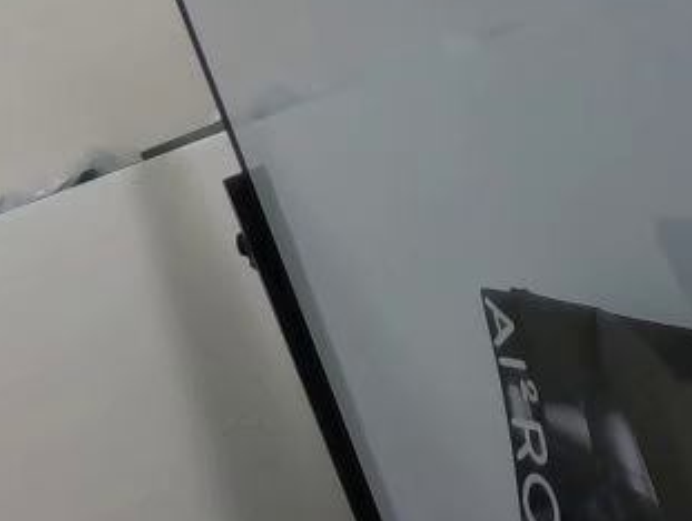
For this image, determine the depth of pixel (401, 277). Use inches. Close to 24.8 inches.
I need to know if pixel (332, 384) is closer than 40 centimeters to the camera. nope
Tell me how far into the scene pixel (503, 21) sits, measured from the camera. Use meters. I'd say 0.384 meters.
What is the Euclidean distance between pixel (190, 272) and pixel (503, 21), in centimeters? Approximately 76.9 centimeters.
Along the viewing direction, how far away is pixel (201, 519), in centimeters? Maybe 113.8 centimeters.
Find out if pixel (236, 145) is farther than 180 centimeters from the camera nope
